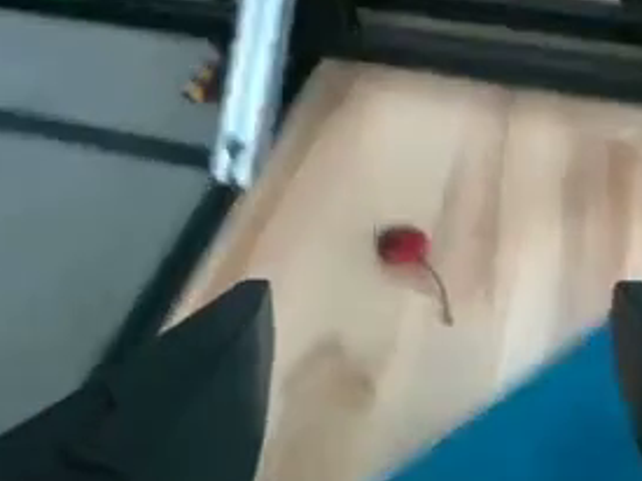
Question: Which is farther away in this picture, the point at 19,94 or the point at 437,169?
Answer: the point at 19,94

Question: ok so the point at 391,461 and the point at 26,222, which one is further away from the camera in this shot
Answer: the point at 26,222

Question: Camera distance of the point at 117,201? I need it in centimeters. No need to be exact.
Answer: 156 centimetres

